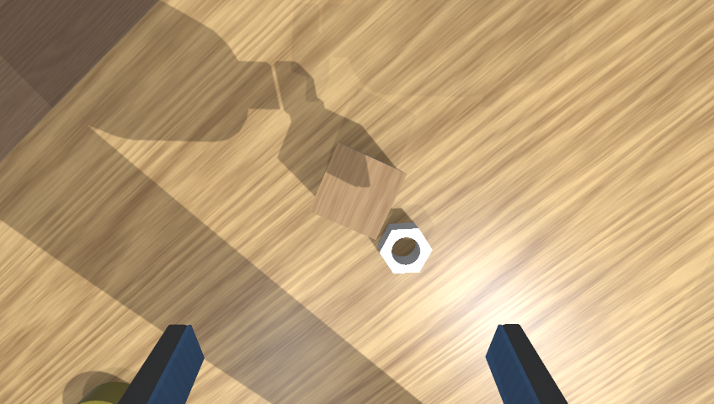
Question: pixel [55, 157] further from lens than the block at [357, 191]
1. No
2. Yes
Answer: 2

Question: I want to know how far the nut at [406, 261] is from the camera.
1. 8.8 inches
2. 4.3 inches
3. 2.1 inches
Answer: 1

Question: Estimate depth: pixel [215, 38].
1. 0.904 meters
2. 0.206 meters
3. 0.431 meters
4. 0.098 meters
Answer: 2

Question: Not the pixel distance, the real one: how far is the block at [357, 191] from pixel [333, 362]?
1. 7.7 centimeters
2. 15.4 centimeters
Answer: 2

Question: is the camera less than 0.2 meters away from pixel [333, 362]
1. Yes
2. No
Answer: 2

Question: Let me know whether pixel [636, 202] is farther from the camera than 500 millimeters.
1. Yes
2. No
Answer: 2

